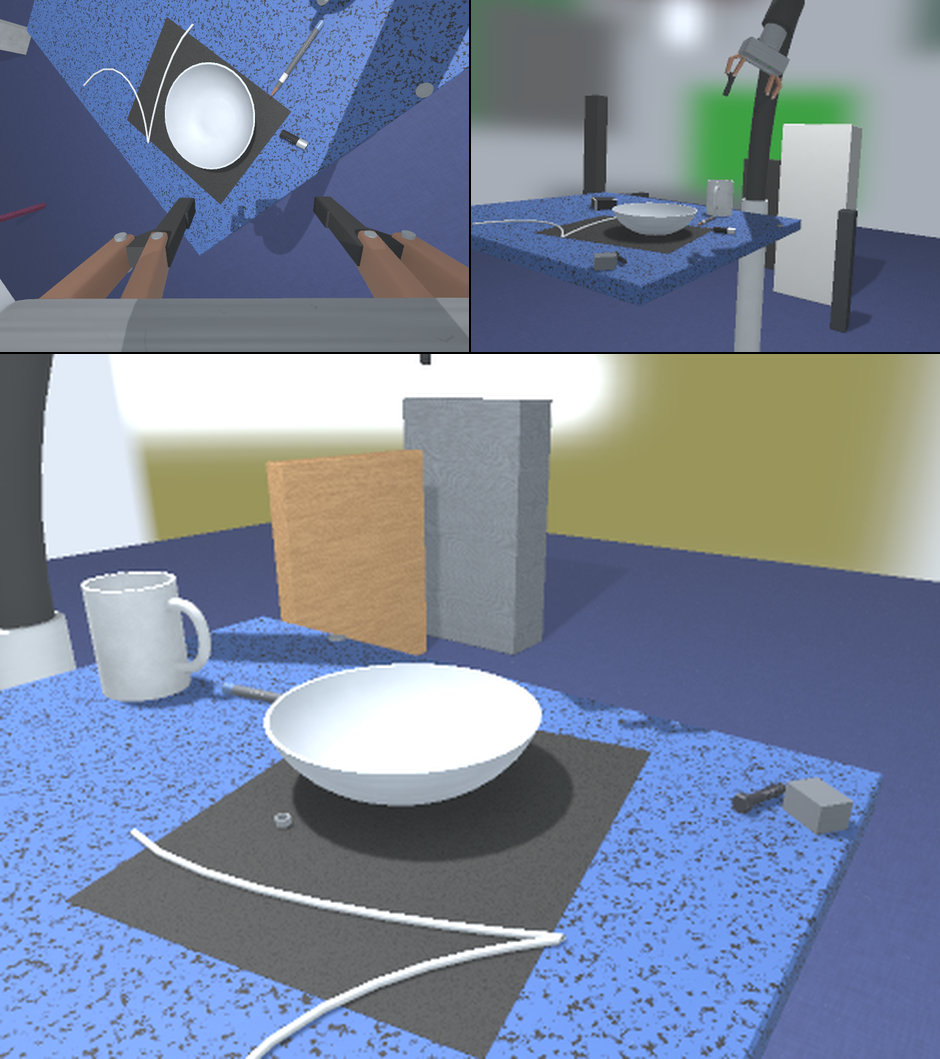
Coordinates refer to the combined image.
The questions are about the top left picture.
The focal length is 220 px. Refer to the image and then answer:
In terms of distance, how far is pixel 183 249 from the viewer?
5.208ft

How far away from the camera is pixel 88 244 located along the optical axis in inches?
81.37

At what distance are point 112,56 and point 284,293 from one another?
4.674 feet

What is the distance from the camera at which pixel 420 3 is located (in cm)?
28.9

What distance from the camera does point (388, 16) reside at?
0.999 feet

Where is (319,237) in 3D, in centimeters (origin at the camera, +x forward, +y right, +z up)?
(116.7, 45.5, -33.0)

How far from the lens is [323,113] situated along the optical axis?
1.198 ft

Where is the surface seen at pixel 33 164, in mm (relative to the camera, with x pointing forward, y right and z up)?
(2109, -1938, 116)

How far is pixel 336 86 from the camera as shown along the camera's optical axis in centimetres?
34.9

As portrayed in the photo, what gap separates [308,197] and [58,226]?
8.025 ft

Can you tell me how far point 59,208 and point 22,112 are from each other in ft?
3.035

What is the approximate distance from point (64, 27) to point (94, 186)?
1.536 metres

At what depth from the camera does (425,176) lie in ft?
3.028

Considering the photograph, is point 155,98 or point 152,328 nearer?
point 152,328

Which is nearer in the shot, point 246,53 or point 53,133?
point 246,53

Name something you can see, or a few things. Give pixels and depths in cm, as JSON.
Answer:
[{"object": "bowl", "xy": [210, 115], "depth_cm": 44.4}, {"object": "battery", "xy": [294, 139], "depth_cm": 38.0}, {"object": "coin", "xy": [424, 90], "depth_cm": 30.7}, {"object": "pen", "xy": [298, 56], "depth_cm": 35.1}]

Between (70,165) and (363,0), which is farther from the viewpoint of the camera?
(70,165)

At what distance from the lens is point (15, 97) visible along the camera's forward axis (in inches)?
77.44
